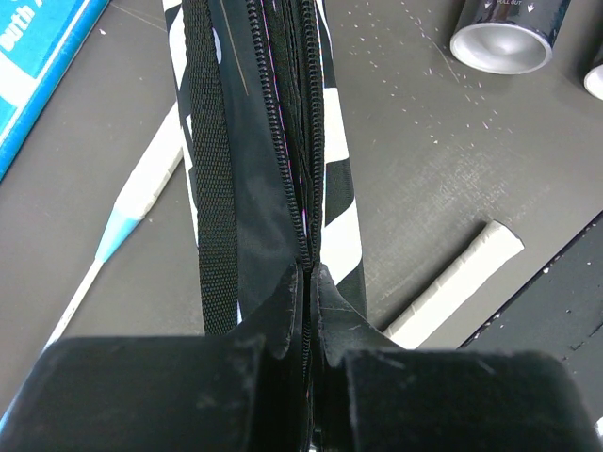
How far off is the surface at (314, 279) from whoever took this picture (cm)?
13 cm
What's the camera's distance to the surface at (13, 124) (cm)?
30 cm
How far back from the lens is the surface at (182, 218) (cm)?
31 cm
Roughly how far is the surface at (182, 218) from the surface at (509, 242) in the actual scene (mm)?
261 mm
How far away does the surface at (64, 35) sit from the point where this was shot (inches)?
12 in
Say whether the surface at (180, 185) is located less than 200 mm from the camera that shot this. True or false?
false
